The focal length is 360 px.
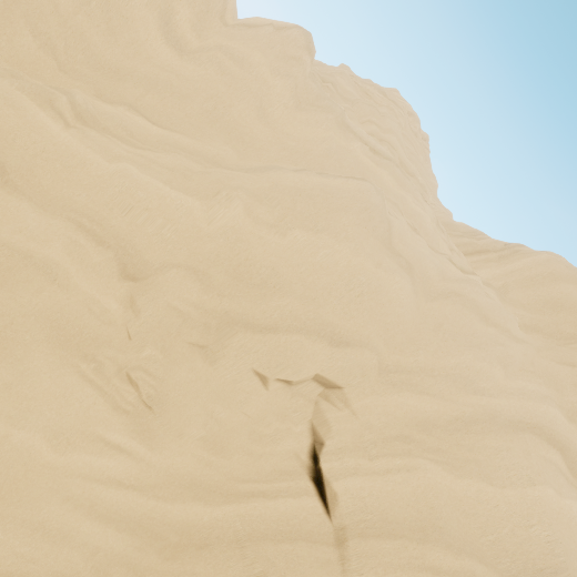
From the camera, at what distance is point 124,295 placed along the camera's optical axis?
22.7 ft

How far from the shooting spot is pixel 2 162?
6.28m

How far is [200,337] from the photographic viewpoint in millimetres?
6948

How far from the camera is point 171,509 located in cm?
670

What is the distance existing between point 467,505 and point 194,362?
18.7ft

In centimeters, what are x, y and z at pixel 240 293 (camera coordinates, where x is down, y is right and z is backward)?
(12, -97, -703)

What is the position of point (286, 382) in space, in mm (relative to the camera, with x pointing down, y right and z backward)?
(2035, -47, -7522)

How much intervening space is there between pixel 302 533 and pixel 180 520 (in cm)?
246

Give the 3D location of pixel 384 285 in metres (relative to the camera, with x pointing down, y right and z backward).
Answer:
(-0.03, 1.93, -7.32)

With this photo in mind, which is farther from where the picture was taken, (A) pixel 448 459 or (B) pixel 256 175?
(B) pixel 256 175

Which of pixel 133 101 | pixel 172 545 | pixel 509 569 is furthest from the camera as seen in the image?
pixel 133 101

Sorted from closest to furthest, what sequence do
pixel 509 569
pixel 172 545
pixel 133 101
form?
pixel 509 569 < pixel 172 545 < pixel 133 101

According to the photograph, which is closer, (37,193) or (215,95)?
(37,193)

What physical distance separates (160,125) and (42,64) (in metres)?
2.67

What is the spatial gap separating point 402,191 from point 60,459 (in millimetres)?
9935

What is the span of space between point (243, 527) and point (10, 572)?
4.03 meters

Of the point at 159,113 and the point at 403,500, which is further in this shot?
the point at 159,113

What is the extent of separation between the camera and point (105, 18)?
26.7 ft

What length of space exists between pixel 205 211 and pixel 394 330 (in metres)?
4.61

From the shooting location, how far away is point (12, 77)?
22.8 feet

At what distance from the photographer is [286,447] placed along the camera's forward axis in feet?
24.4

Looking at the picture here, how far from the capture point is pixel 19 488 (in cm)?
593

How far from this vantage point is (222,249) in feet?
23.3
